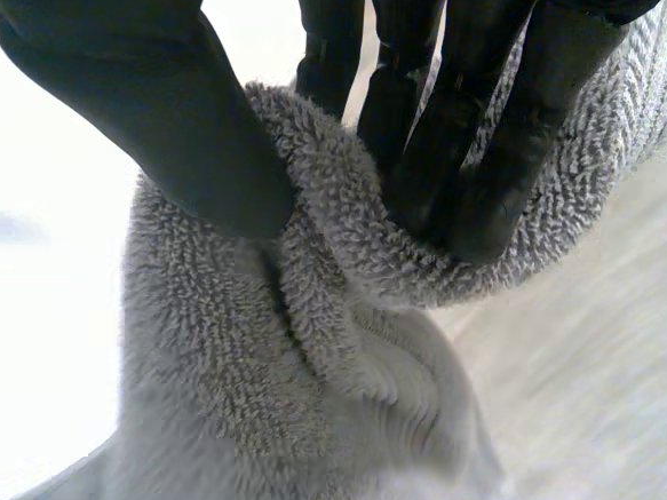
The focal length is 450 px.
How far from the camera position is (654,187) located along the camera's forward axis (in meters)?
0.559

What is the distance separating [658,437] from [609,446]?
0.054m

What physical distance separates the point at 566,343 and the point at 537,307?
59mm

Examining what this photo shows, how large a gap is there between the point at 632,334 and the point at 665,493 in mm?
180

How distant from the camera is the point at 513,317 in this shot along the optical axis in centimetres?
62.6

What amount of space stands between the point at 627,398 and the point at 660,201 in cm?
24.8

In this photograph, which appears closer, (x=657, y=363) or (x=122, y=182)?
(x=657, y=363)

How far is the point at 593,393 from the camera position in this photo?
0.558 meters

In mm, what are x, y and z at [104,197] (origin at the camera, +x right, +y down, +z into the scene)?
(-323, -74, 638)

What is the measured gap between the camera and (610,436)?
54.1 centimetres

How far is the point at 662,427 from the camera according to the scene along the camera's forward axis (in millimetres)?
515

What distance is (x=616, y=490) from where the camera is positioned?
0.530 metres

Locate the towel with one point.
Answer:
(311,359)

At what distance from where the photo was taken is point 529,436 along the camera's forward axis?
0.590 meters

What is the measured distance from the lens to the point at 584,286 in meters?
0.584

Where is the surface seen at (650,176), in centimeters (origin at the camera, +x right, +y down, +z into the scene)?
(40.4, -9.3, 56.4)
